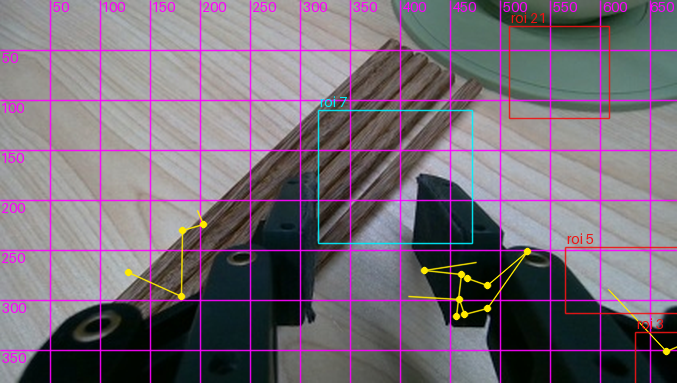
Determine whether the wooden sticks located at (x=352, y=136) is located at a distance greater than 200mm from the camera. no
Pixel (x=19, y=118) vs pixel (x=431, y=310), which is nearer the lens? pixel (x=431, y=310)
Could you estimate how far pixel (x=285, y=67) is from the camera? about 156mm
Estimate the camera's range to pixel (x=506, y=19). about 161mm
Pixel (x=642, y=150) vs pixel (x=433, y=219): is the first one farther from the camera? yes
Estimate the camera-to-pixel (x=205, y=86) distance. about 152mm
